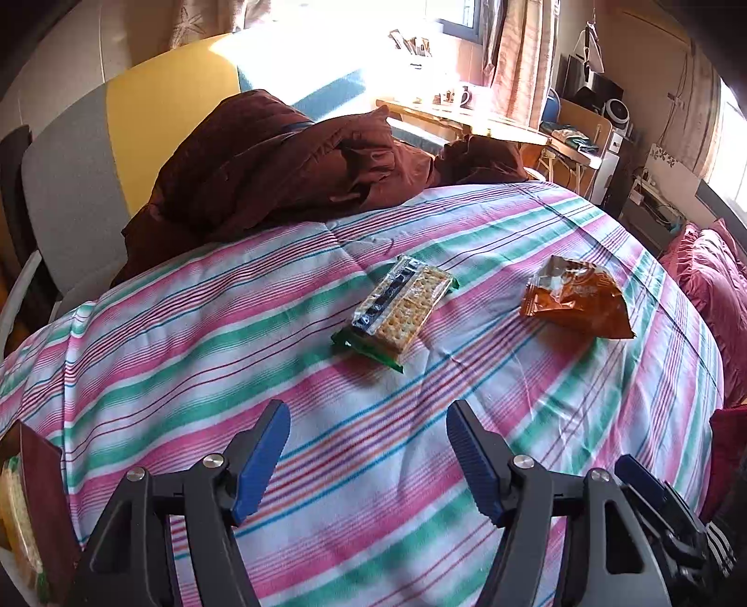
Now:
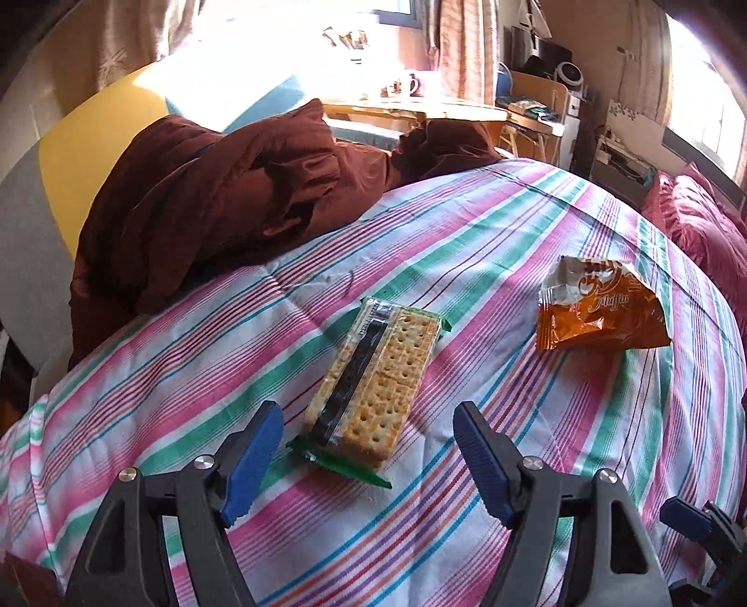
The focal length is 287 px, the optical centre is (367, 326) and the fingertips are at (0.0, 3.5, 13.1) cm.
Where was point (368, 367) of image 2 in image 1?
[399, 295]
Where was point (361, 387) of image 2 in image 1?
[392, 305]
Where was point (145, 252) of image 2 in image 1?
[237, 191]
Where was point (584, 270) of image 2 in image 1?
[566, 267]
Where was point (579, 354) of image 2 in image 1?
[555, 327]
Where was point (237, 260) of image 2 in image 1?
[300, 215]
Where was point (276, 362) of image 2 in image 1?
[329, 286]
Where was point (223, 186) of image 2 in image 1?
[313, 157]
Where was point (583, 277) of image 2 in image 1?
[565, 272]
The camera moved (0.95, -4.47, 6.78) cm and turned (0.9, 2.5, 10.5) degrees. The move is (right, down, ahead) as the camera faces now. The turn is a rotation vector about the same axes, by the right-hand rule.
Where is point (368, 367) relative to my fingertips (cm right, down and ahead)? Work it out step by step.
Same point in image 1: (399, 295)
Lens distortion: small
Without the rotation = (399, 295) rotated by (-0.9, -2.5, -10.5) degrees = (381, 295)
Parallax in y = 295 - 367 = -72 px
Pixels from centre = 295 - 326 = -31 px
Depth = (focal length × move down - pixels from centre × move ahead) / parallax = (287 × (-4.47) - (-31) × 6.78) / (-72) = (-1282.89 - (-210.18)) / (-72) = -1072.71 / (-72) = 14.9 cm
Right of the camera = (x - centre x) × depth / focal length = (368 - 367) × 14.9 / 287 = 0.1 cm
Down from the camera = (y - centre y) × depth / focal length = (367 - 326) × 14.9 / 287 = 2.1 cm
From the fingertips = (right, down, depth) - fingertips = (0.1, 2.1, 14.9) - (0.0, 3.5, 13.1) = (0.1, -1.4, 1.8) cm
Between the fingers? no
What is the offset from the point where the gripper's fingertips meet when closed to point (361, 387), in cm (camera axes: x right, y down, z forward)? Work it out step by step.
Same point in image 1: (392, 305)
Lens distortion: small
Without the rotation = (392, 305) rotated by (-0.9, -2.5, -10.5) degrees = (376, 307)
Parallax in y = 307 - 387 = -80 px
Pixels from centre = 307 - 326 = -19 px
Depth = (focal length × move down - pixels from centre × move ahead) / parallax = (287 × (-4.47) - (-19) × 6.78) / (-80) = (-1282.89 - (-128.82)) / (-80) = -1154.07 / (-80) = 14.4 cm
Right of the camera = (x - centre x) × depth / focal length = (361 - 367) × 14.4 / 287 = -0.3 cm
Down from the camera = (y - centre y) × depth / focal length = (387 - 326) × 14.4 / 287 = 3.1 cm
From the fingertips = (right, down, depth) - fingertips = (-0.3, 3.1, 14.4) - (0.0, 3.5, 13.1) = (-0.3, -0.4, 1.3) cm
Between the fingers? maybe
